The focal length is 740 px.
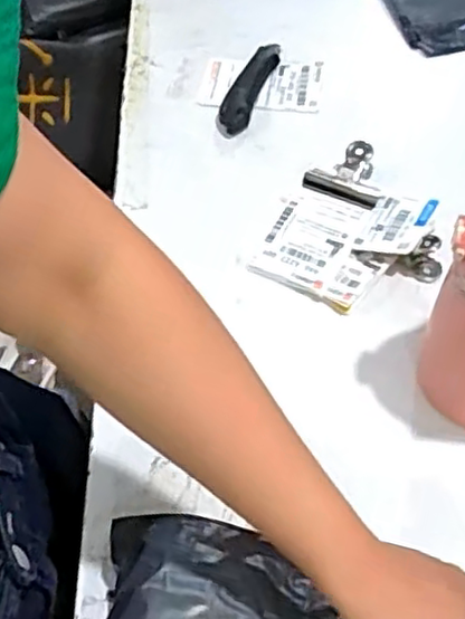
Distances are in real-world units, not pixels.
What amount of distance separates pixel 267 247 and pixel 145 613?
1.099 feet

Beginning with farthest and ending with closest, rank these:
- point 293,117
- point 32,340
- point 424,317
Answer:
point 293,117 → point 424,317 → point 32,340

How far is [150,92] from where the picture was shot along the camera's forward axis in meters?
0.808

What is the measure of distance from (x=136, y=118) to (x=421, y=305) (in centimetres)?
37.6

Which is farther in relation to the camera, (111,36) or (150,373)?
(111,36)

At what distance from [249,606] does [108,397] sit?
6.88 inches

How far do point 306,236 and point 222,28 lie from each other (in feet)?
1.090

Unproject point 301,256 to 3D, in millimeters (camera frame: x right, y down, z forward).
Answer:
(61, -47, 653)

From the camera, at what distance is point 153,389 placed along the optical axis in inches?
13.87

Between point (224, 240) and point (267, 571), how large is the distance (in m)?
0.314

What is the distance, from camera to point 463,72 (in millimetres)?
809

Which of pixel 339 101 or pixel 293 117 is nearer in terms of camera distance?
pixel 293 117

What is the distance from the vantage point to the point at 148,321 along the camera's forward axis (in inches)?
13.63

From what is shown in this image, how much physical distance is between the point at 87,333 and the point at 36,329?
0.076ft

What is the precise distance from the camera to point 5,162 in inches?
11.12

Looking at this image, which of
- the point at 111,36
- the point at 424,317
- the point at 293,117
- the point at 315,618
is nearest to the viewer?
the point at 315,618

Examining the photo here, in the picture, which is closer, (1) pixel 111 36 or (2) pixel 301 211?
(2) pixel 301 211

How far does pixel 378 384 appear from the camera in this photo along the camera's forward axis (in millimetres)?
593

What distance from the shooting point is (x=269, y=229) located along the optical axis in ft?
2.219

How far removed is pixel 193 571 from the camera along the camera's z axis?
1.507ft

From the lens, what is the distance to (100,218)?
333mm

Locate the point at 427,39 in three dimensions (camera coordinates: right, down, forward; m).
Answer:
(0.218, -0.302, 0.819)

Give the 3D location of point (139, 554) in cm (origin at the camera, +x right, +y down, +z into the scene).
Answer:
(-5.9, 15.4, 46.8)
